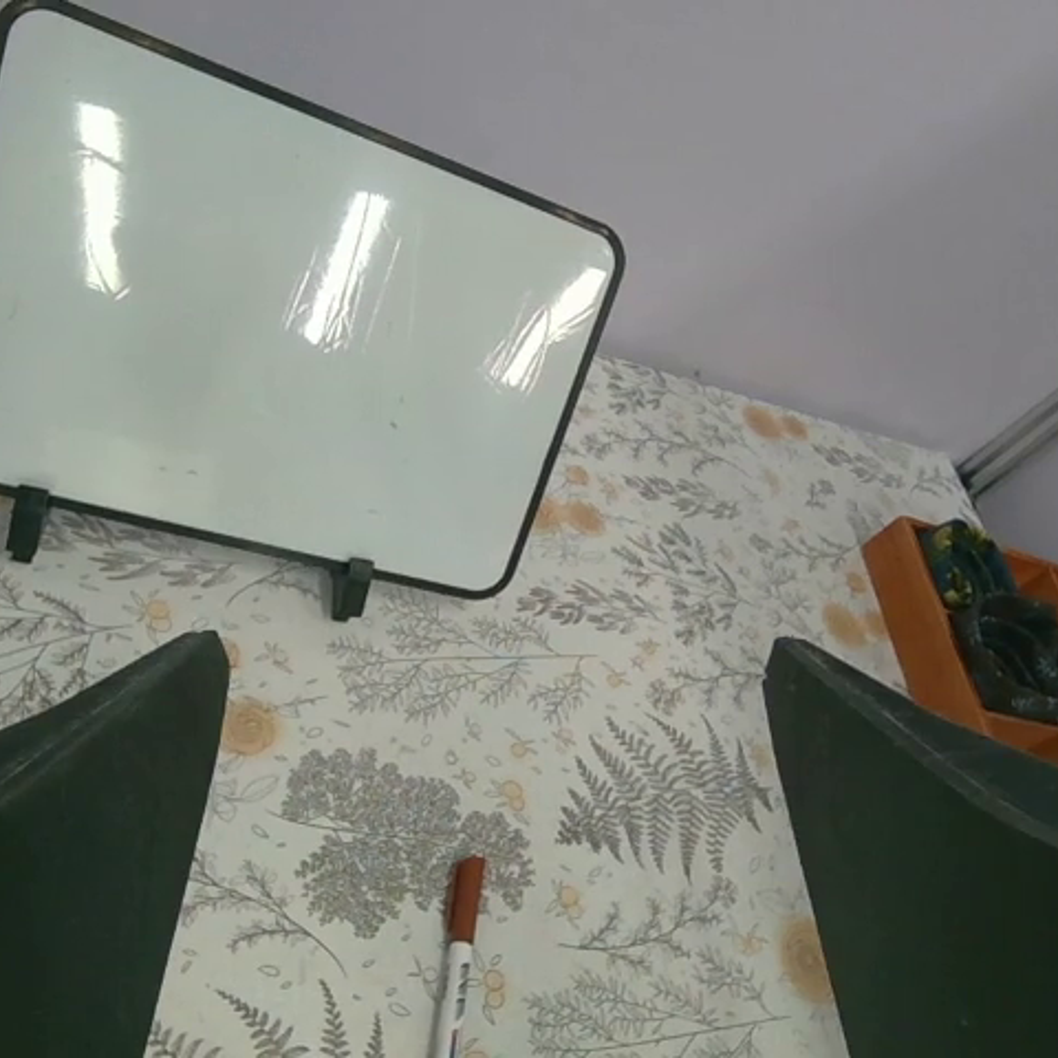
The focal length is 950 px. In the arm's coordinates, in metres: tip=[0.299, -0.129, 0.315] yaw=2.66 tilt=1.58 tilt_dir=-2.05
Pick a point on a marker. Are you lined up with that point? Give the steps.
Marker: at (466, 882)
Spot straight below the gripper: (156, 1054)
Offset right in the picture ≈ 0.122 m
Offset up in the picture ≈ 0.083 m
Picture right, in the arm's axes = (cos(yaw), sin(yaw)) = (cos(2.66), sin(2.66)) = (-0.886, 0.463)
Picture up, in the arm's axes = (-sin(yaw), cos(yaw)) = (-0.463, -0.886)
Move = offset right × picture right + offset up × picture up = 0.122 × (-0.886, 0.463) + 0.083 × (-0.463, -0.886) = (-0.147, -0.017) m
Target = tip + move = (0.299, -0.129) + (-0.147, -0.017) = (0.152, -0.146) m
Distance to move = √((-0.147)² + (-0.017)²) = 0.148 m
Lined up (within 0.02 m)? 0.148 ≥ 0.02, so no
